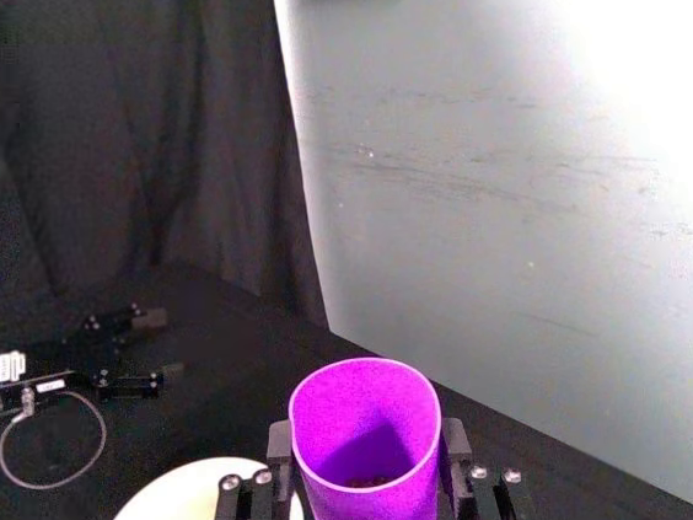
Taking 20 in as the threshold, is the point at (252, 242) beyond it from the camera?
Yes.
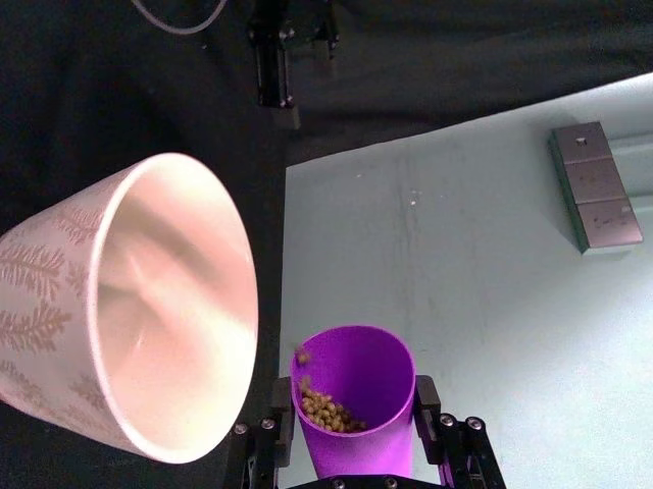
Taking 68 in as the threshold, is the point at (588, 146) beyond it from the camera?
No.
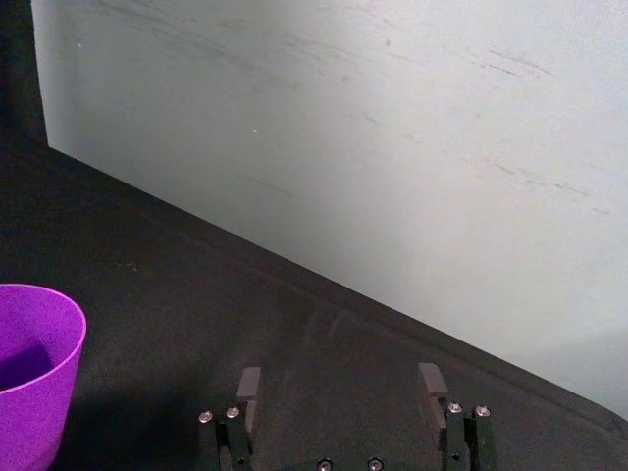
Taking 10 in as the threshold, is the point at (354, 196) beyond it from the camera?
Yes.
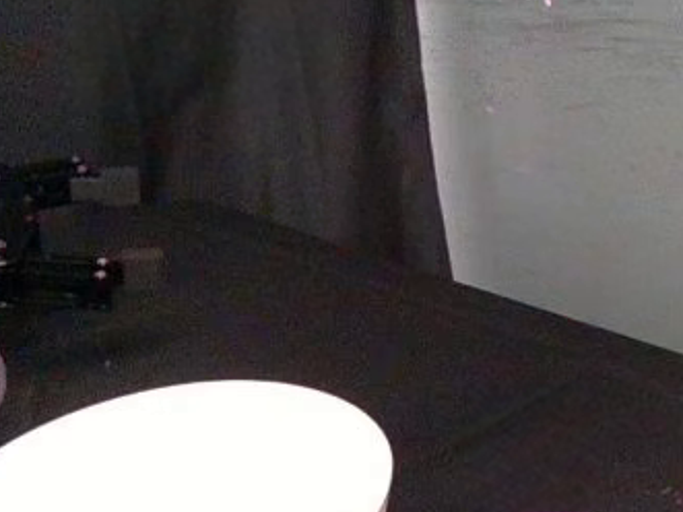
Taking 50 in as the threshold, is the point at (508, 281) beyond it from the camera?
No.
